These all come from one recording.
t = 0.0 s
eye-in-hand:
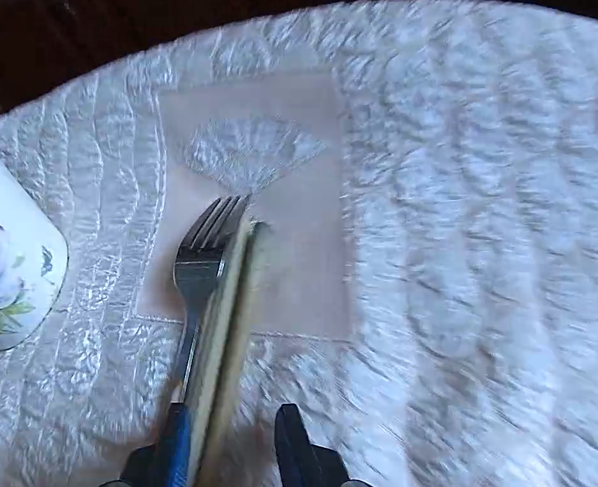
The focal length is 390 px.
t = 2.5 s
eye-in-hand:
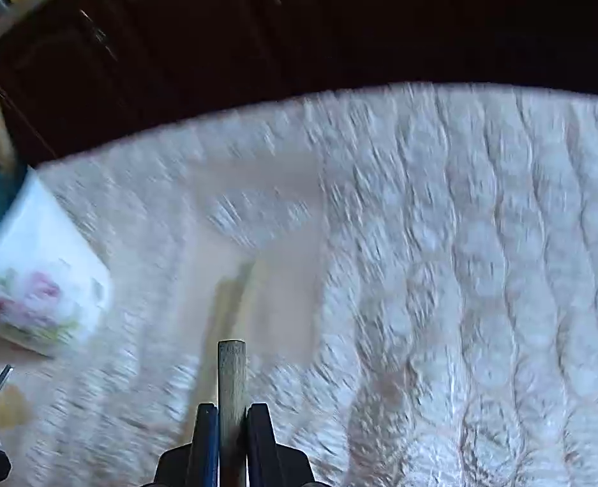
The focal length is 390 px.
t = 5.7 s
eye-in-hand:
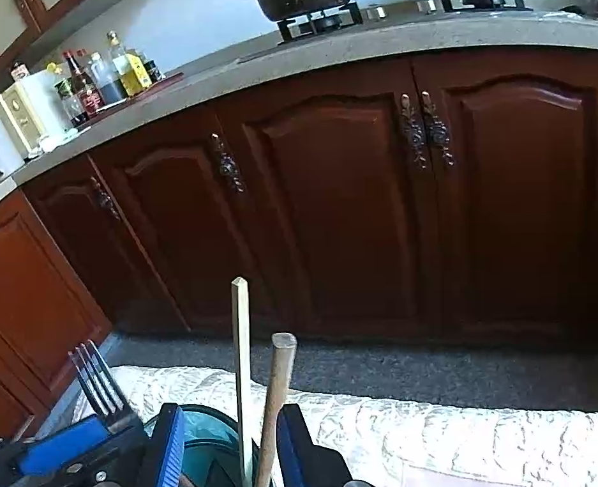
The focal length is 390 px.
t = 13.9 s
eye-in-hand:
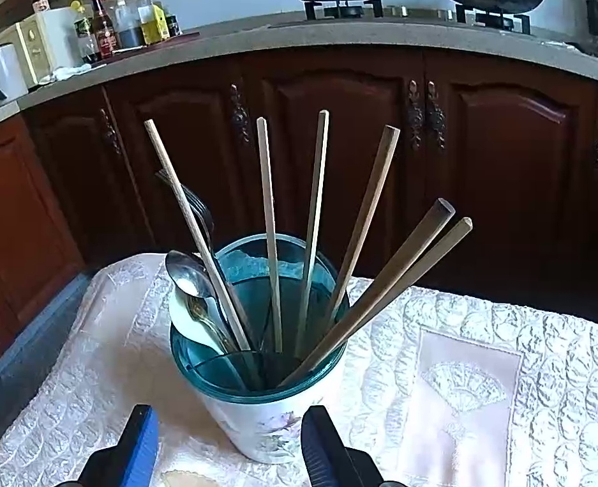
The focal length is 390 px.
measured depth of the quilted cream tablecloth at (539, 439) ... 263 mm
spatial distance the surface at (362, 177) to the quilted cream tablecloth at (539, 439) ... 714 mm
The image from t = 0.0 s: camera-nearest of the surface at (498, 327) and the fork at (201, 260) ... the surface at (498, 327)
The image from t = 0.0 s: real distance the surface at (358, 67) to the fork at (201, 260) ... 117 mm
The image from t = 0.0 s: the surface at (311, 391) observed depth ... 132 mm
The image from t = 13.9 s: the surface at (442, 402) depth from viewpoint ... 309 mm
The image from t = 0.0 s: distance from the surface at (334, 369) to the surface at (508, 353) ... 66 mm
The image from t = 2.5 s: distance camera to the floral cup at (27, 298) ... 199 mm
